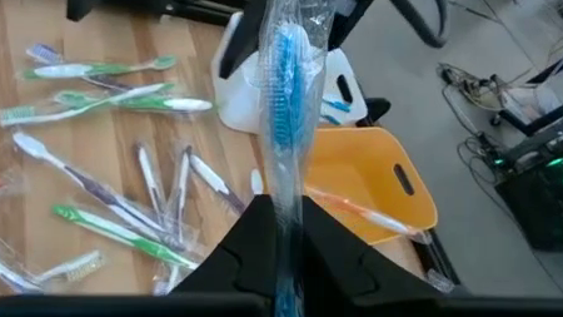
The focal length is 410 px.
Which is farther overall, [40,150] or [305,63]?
[40,150]

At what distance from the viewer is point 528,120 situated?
337.3 cm

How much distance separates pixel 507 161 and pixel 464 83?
0.836m

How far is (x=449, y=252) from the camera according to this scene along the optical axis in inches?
86.38

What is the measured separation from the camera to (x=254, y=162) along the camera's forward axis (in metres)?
0.512

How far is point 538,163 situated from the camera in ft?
9.118

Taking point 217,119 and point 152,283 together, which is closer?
point 152,283

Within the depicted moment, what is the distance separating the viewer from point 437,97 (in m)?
3.162

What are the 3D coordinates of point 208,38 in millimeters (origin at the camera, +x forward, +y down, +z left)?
(592, -179, 110)

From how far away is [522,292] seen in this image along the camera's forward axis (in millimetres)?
2362

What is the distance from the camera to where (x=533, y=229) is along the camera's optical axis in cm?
273.4

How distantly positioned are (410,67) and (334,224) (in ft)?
10.919

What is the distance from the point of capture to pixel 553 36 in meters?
5.763

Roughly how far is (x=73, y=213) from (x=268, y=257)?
0.330 meters

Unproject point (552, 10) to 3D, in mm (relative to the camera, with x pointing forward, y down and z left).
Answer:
(5386, -1883, -3424)

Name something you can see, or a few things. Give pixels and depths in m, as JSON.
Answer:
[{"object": "wrapped blue toothbrush", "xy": [284, 65], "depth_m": 0.091}]

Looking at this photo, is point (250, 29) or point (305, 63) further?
point (250, 29)

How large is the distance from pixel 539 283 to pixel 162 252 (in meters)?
2.747
